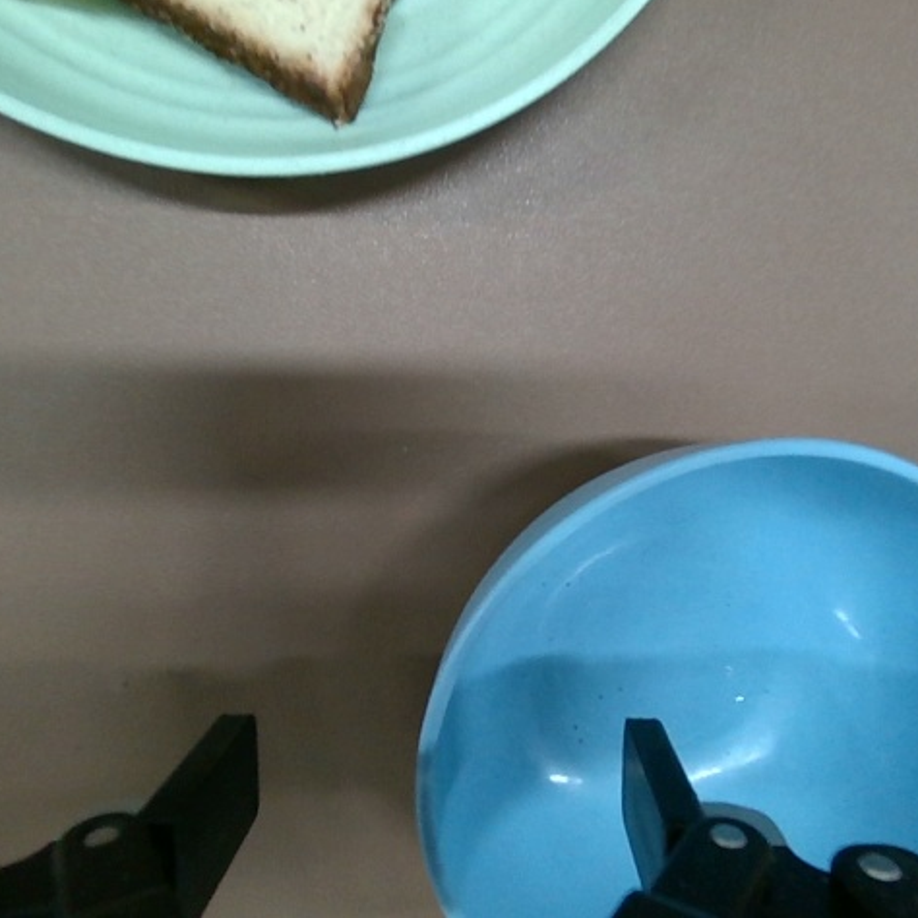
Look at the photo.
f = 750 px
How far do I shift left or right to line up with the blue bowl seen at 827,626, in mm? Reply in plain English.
The lateral shift required before the jaws line up with the blue bowl seen at 827,626 is 95 millimetres right.
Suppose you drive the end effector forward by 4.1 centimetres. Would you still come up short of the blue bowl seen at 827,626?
no
